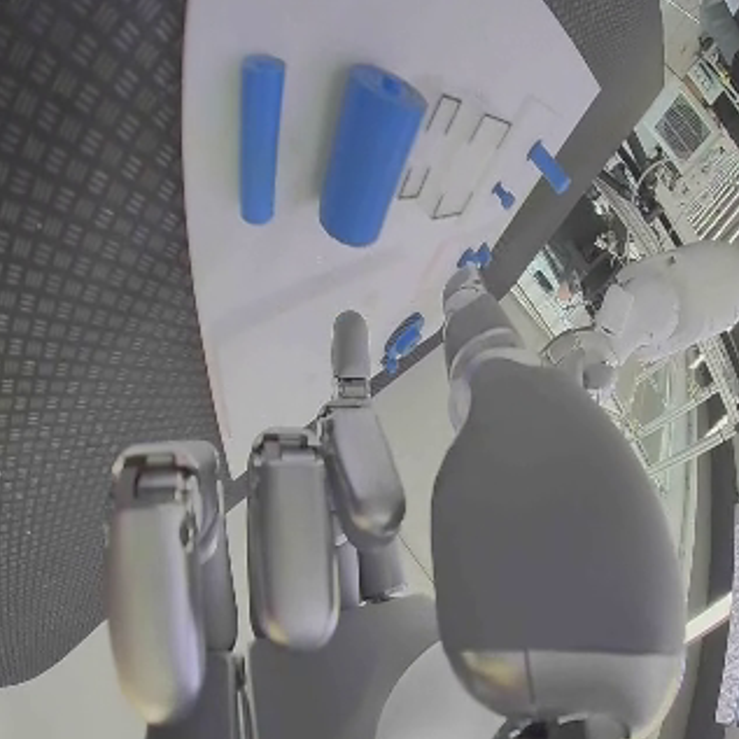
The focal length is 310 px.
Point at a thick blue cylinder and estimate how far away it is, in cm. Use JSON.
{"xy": [383, 113], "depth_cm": 9.4}
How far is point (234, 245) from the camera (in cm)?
12.5
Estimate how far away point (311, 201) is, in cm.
13.8
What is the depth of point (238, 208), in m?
0.11
